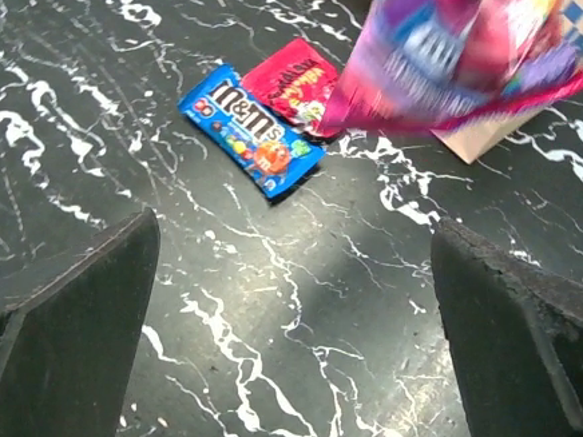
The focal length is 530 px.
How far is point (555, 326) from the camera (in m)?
0.078
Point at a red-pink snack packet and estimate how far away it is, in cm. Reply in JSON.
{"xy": [294, 82], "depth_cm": 50.8}
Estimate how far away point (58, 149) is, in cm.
46.8
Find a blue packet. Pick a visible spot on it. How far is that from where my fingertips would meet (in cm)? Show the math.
Where the fingertips would meet: at (291, 229), depth ~ 14.9 cm
Blue packet: at (270, 151), depth ~ 46.5 cm
Forward = object depth - fingertip depth = 46.5 - 14.9 = 31.6 cm
Right of the fingertips ~ -2.2 cm
Down from the fingertips ~ -2.8 cm
Distance = sqrt(forward**2 + right**2 + down**2) = sqrt(31.6**2 + (-2.2)**2 + (-2.8)**2) = 31.8 cm
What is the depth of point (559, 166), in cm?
51.0
